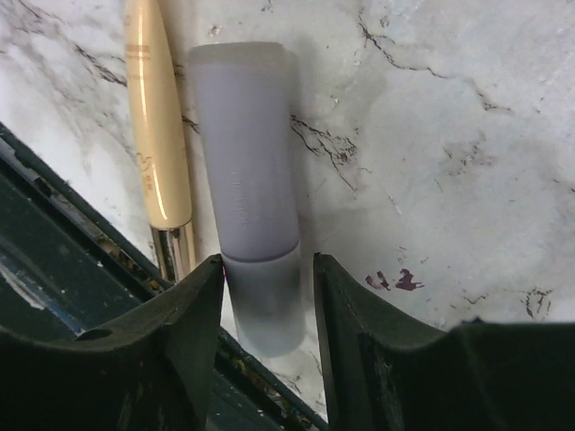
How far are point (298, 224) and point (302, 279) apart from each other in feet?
0.111

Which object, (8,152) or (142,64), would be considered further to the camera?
(8,152)

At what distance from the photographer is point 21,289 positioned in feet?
0.781

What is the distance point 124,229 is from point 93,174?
31mm

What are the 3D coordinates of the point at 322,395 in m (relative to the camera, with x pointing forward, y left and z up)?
(0.190, -0.018, -0.093)

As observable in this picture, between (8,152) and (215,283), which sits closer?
(215,283)

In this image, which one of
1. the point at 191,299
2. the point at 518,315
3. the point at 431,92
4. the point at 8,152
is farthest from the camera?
the point at 8,152

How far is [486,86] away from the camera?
0.112 metres

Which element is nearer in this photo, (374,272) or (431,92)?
(431,92)

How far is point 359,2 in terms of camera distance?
0.115m

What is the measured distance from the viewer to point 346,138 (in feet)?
0.437

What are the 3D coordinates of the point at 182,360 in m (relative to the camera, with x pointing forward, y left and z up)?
(0.083, 0.024, -0.033)

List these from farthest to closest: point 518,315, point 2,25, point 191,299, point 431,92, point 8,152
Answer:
point 8,152 > point 2,25 > point 518,315 > point 431,92 > point 191,299

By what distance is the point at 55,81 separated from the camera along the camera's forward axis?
166mm

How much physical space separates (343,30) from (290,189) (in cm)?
5.5

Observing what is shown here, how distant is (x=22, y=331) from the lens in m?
0.261

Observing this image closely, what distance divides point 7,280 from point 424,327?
267 mm

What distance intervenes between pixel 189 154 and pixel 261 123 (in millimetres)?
52

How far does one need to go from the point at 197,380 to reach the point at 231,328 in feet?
0.328

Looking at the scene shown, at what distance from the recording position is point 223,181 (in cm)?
12.3

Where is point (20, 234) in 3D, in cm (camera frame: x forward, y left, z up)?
(22.2, 16.3, -1.2)

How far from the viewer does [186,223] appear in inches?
6.32

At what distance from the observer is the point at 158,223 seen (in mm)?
156
